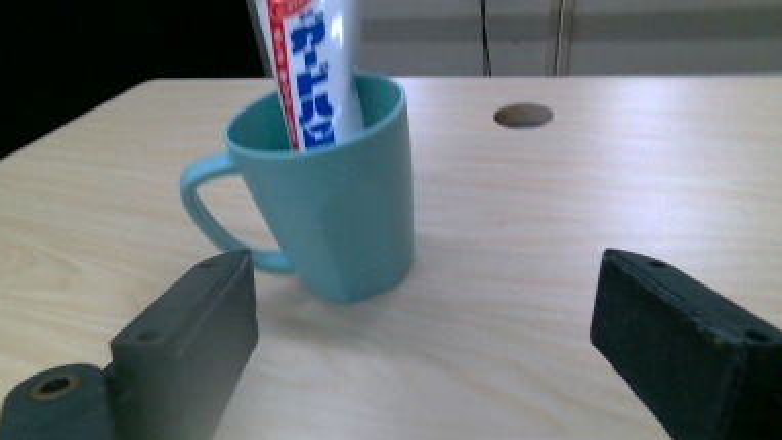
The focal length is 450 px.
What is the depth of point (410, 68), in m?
1.522
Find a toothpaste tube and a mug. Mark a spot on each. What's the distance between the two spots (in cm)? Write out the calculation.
Toothpaste tube: pixel (310, 27), depth ≈ 20.4 cm
Mug: pixel (332, 193), depth ≈ 19.6 cm
Gap across the image ≈ 7.8 cm
Depth gap = 20.4 − 19.6 = 0.8 cm
Total distance = √(gap across the image² + depth gap²) = √(7.8² + 0.8²) = 7.8 cm
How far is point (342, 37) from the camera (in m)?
0.205
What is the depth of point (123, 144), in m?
0.480
